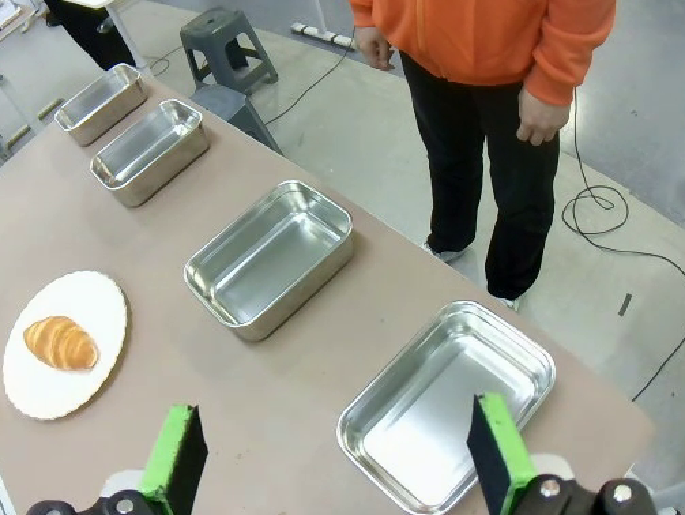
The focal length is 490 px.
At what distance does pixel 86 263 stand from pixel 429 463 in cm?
55.7

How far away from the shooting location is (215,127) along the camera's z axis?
0.780 metres

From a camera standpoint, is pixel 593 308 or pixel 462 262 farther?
pixel 462 262

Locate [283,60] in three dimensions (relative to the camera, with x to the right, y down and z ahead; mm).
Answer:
(-300, -1051, 2465)

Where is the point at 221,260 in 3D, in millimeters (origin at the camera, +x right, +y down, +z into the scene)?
(-146, 4, 580)

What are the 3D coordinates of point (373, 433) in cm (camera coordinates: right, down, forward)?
(3.2, 16.9, 45.2)

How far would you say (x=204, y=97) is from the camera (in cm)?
165.4

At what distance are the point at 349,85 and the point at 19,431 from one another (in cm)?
204.9

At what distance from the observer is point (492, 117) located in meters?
0.884

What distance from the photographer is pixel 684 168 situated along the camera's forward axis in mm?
1545

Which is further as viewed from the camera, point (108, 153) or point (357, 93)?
point (357, 93)

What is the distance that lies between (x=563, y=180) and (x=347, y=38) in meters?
1.370

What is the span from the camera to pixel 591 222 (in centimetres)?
150.6

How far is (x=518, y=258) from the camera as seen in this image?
1.236 metres

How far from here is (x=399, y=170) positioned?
1854 millimetres

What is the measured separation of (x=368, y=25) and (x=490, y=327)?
68.8 cm

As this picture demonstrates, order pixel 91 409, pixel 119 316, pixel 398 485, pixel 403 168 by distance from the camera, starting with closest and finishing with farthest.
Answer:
pixel 398 485 < pixel 91 409 < pixel 119 316 < pixel 403 168

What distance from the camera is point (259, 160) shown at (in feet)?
2.322

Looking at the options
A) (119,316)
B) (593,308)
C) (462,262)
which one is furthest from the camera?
(462,262)

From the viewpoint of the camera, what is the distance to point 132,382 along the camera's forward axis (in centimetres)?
53.8

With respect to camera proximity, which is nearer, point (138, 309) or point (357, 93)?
point (138, 309)

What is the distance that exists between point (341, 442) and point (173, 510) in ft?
1.069

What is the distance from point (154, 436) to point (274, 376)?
6.10 inches
